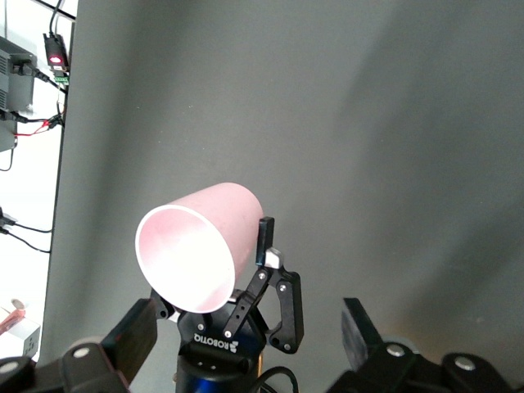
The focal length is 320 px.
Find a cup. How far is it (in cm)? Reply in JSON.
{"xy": [197, 254], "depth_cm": 29.2}
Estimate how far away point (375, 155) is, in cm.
55.2
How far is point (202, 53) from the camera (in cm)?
54.0
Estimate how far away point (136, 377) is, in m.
0.93
